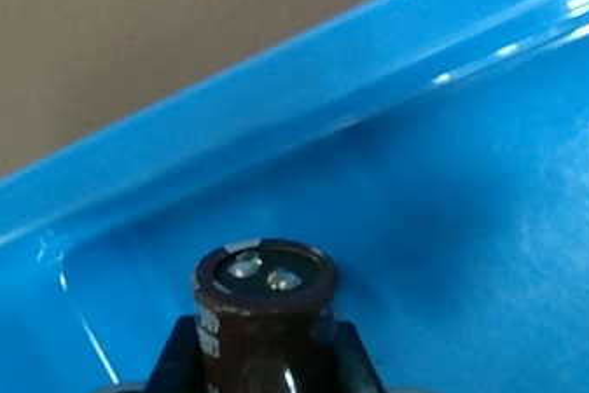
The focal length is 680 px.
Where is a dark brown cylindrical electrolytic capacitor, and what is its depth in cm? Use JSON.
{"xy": [264, 290], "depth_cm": 13.1}
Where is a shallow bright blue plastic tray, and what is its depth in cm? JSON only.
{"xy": [572, 159], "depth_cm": 15.0}
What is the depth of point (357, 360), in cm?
13.8
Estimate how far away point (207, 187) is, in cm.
16.8
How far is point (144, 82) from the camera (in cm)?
16.9
